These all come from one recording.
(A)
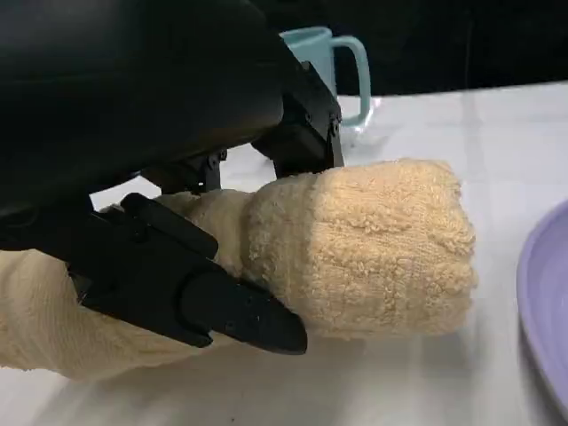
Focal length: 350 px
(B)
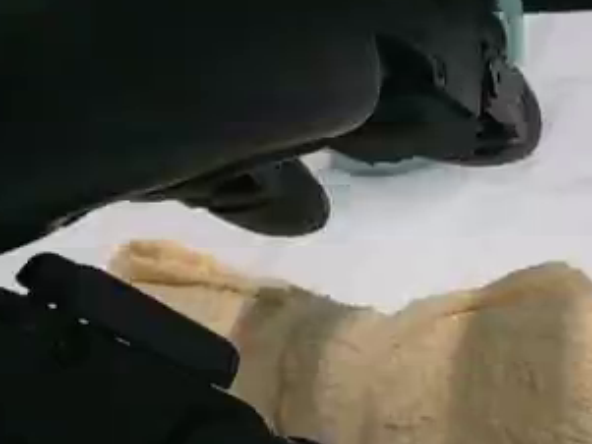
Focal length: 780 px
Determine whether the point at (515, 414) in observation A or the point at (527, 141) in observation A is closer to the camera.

The point at (515, 414) in observation A sits closer.

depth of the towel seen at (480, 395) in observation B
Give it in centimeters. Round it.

Looks like 16 centimetres.

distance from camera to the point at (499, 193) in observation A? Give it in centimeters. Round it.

Maybe 20 centimetres.

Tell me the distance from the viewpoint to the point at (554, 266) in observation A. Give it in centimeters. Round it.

It's about 14 centimetres away.

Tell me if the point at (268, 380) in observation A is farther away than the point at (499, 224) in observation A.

no

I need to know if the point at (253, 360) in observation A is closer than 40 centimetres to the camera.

yes

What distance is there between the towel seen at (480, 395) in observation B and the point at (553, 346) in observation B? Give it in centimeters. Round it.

Roughly 2 centimetres in a straight line.

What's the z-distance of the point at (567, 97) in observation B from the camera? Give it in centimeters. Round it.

Roughly 34 centimetres from the viewpoint.

